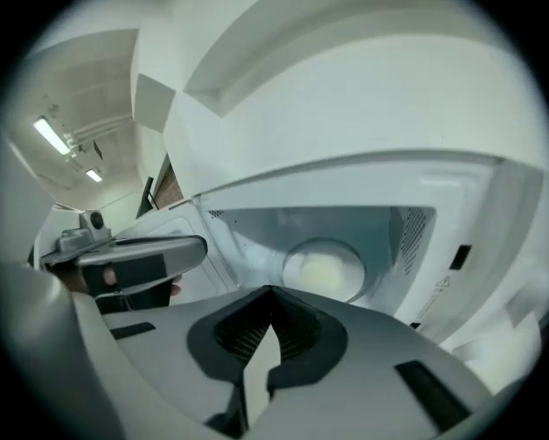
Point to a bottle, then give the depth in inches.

not in this picture

Along the viewing direction, how far away is pixel (373, 113) (inches)?

around 8.9 inches

What's the spatial distance between pixel (319, 170) and the open door at pixel (199, 277) (inches)?

around 10.5 inches

